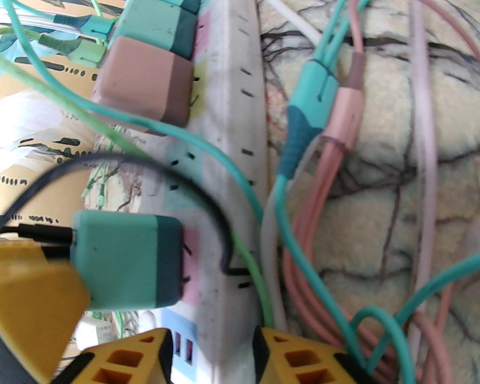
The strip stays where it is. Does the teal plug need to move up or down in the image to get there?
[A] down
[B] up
[B] up
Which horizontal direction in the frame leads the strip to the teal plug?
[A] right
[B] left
[B] left
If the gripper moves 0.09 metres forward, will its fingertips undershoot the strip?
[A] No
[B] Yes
[A] No
